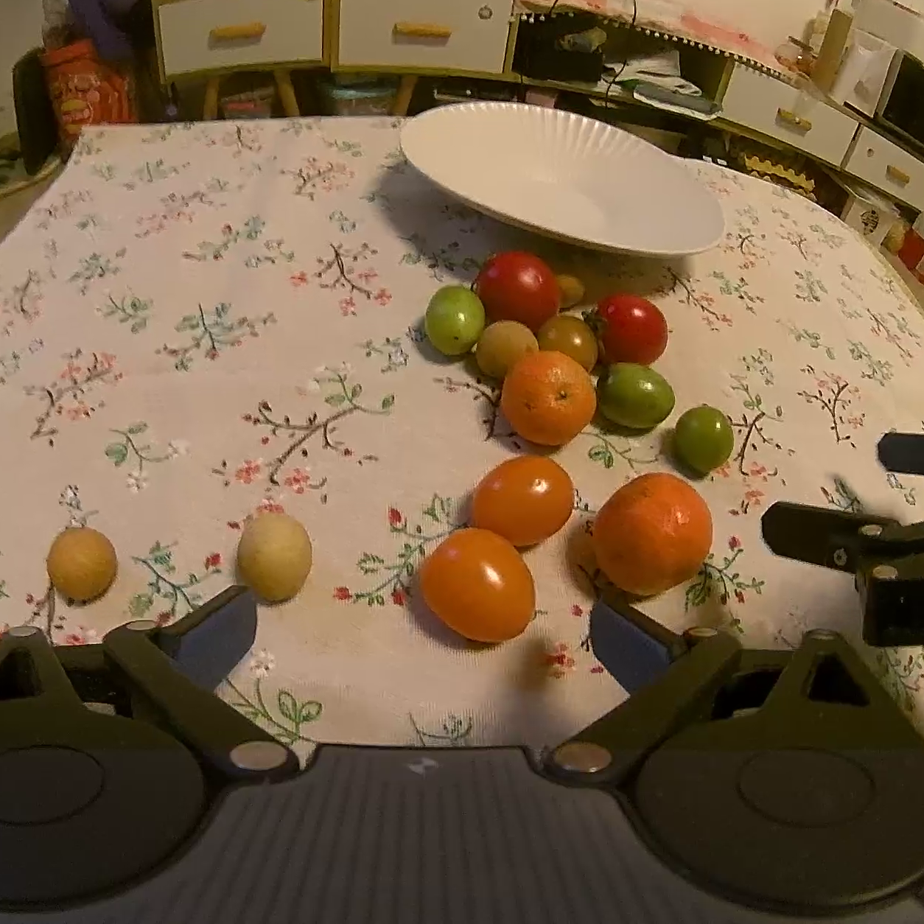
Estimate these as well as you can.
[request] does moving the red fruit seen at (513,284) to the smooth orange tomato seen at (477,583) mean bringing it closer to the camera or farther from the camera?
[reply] closer
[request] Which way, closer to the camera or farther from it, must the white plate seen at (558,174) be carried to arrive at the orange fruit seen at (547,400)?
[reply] closer
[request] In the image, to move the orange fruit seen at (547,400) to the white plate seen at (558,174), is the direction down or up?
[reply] up
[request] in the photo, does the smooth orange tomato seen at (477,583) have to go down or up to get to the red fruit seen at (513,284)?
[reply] up
